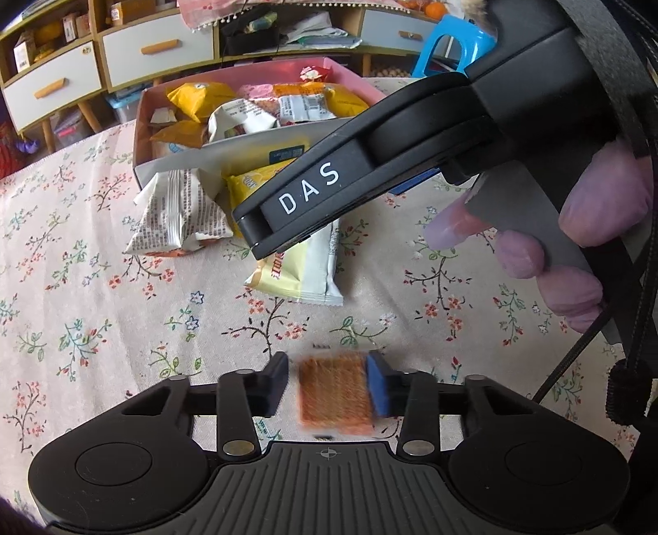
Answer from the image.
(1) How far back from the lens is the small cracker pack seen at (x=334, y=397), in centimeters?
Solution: 13.9 centimeters
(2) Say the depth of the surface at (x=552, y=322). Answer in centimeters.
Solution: 20.0 centimeters
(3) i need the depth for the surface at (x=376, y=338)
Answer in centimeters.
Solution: 18.3 centimeters
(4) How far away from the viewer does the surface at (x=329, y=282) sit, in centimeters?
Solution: 18.3 centimeters
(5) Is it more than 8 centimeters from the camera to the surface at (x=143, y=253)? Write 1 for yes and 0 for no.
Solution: 1
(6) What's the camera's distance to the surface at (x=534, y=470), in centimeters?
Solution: 4.4 centimeters
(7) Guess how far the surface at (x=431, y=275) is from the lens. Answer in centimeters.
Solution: 21.1 centimeters
